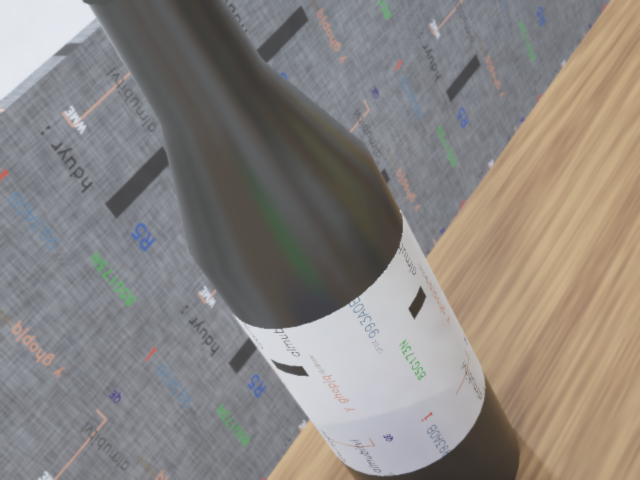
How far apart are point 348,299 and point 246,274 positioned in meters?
0.029

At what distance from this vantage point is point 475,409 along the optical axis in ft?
0.952

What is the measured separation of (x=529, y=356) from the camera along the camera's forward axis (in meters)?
0.353

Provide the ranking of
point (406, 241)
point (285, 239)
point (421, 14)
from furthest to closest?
point (421, 14) → point (406, 241) → point (285, 239)

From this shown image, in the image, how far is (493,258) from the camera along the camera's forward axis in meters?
0.404

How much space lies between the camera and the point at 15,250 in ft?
1.824

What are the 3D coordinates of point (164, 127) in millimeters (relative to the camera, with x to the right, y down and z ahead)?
(-41, -29, 229)

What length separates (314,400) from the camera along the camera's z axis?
0.891ft

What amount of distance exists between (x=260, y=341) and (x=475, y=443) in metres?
0.085

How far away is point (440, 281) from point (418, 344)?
148 mm

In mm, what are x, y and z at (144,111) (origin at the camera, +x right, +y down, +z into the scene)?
(-122, -89, 610)

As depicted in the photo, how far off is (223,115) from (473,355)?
0.129 meters

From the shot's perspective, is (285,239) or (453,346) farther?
(453,346)

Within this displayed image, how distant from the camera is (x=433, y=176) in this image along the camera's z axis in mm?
854

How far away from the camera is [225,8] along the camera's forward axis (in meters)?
0.218

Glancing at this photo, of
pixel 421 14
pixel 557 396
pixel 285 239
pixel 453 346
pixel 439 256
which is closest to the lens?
pixel 285 239

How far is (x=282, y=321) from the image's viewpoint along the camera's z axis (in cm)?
24.6

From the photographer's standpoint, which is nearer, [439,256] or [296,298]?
[296,298]

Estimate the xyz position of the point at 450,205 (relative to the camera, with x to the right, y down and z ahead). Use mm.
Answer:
(131, -35, 879)

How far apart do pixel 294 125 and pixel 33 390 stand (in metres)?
0.414

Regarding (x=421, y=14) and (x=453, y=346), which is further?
(x=421, y=14)

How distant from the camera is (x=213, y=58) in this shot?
0.701ft

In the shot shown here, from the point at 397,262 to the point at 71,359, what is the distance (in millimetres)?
400
